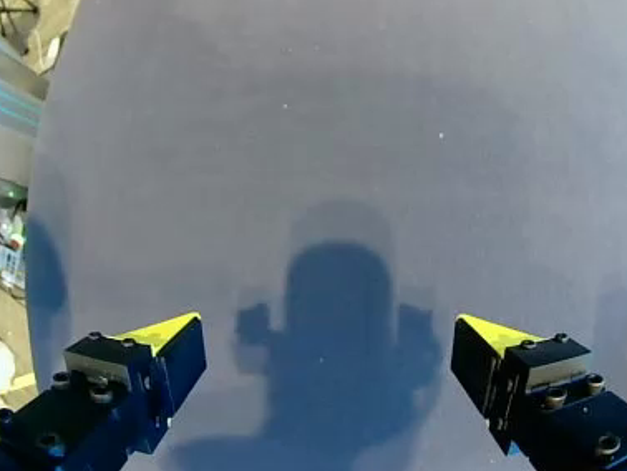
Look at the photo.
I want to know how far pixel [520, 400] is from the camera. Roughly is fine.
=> 6 cm
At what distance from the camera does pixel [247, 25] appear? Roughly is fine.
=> 23 cm
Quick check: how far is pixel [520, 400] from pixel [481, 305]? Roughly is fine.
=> 17 cm
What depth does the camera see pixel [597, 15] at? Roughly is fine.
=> 20 cm
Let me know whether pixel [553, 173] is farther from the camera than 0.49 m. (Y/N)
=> N
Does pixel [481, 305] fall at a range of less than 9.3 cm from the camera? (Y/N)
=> N
